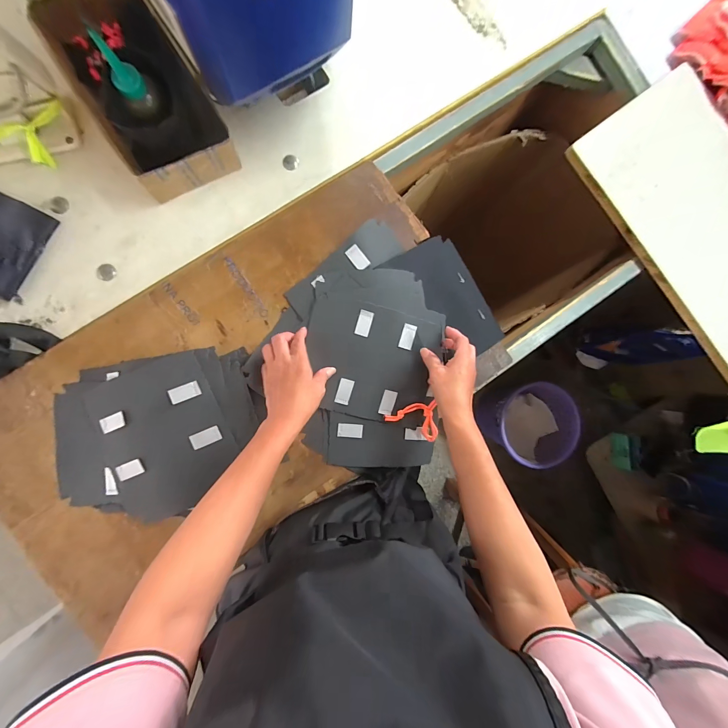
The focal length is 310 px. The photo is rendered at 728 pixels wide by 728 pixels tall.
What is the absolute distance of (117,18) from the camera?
44.4 centimetres

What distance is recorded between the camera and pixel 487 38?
1.791 feet

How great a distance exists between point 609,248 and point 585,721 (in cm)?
87.3

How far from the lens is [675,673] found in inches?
19.19

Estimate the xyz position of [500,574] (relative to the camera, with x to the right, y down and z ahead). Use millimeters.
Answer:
(141, 217, 316)

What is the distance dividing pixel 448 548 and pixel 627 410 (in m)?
1.43

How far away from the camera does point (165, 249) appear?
455 mm

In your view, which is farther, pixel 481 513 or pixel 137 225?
pixel 137 225

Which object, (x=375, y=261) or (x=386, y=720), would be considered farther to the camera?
(x=375, y=261)

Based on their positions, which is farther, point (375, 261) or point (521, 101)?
point (521, 101)

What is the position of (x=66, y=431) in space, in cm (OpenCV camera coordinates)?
(-41.4, 9.3, 42.7)

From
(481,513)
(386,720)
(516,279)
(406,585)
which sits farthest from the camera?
(516,279)

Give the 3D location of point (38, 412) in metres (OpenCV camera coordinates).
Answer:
(-0.449, 0.067, 0.424)

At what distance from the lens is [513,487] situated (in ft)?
4.49

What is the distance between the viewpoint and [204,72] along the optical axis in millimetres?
401

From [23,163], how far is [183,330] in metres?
0.33

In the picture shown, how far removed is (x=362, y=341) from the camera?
457 millimetres

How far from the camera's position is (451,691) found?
0.535 feet

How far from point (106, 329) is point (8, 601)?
1747 mm

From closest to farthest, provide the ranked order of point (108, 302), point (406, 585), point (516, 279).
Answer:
point (406, 585) < point (108, 302) < point (516, 279)

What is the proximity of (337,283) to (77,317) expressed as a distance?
0.38m

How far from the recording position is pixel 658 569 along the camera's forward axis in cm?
110.0

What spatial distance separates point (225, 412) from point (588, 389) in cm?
138.4
